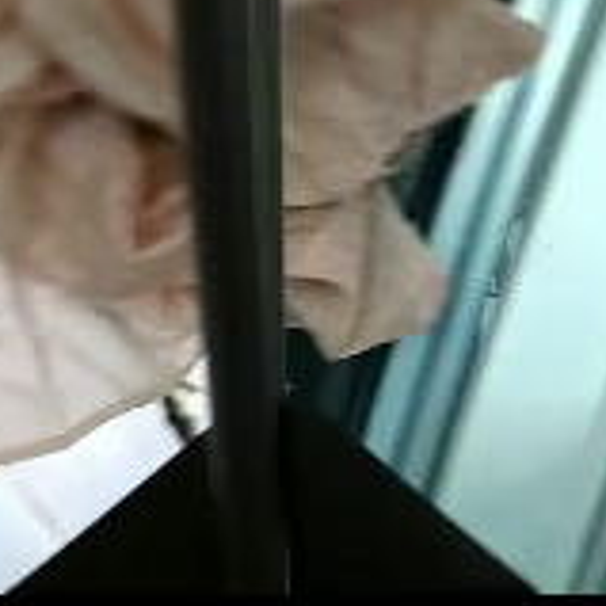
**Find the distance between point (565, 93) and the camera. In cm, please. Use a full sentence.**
In camera coordinates, point (565, 93) has a depth of 40.9 centimetres.

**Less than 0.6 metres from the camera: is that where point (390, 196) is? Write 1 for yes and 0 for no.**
1

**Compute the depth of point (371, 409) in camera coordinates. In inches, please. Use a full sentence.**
Point (371, 409) has a depth from the camera of 16.8 inches.

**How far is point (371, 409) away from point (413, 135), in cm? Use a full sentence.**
The real-world distance between point (371, 409) and point (413, 135) is approximately 14.3 centimetres.

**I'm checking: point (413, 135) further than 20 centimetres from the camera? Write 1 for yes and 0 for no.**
1

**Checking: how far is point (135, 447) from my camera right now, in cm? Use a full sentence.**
The range from the camera to point (135, 447) is 43.6 centimetres.

